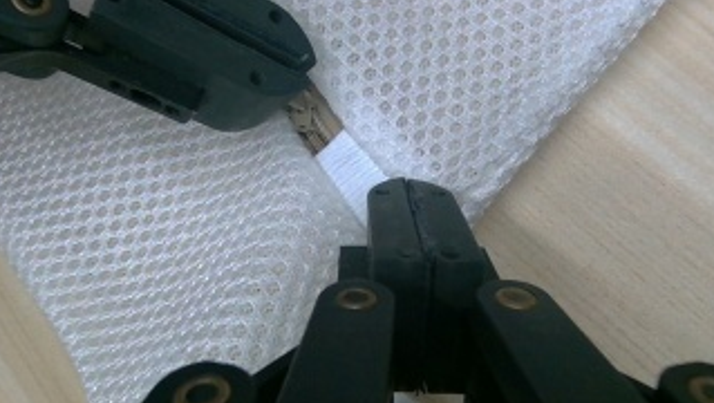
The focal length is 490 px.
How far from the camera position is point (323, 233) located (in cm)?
9.9

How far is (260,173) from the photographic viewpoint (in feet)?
0.347

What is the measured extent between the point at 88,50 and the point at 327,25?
5.6 centimetres

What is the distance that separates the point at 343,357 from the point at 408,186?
0.145ft

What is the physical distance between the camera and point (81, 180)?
12.6cm

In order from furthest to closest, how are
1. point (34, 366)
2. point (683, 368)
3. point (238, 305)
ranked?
point (34, 366) > point (238, 305) > point (683, 368)

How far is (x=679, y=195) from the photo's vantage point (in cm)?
10.4

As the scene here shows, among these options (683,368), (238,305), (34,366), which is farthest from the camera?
(34,366)

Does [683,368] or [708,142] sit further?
[708,142]

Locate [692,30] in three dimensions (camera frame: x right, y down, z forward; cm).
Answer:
(7.6, -3.9, 10.7)

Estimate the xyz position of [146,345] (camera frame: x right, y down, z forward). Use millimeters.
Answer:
(-44, 30, 102)

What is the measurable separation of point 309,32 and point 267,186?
0.144ft

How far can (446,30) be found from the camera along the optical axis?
0.377 feet

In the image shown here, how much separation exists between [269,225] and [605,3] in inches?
3.56

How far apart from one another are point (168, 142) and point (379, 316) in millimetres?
77

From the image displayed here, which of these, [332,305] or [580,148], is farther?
[580,148]

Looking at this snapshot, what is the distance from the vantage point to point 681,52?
107mm

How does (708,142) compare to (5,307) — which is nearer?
(708,142)

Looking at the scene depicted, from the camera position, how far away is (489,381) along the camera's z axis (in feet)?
0.217

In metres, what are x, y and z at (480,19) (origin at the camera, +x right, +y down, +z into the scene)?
(0.029, -0.043, 0.113)

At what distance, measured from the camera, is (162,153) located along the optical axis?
0.113m

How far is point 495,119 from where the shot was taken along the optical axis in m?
0.111
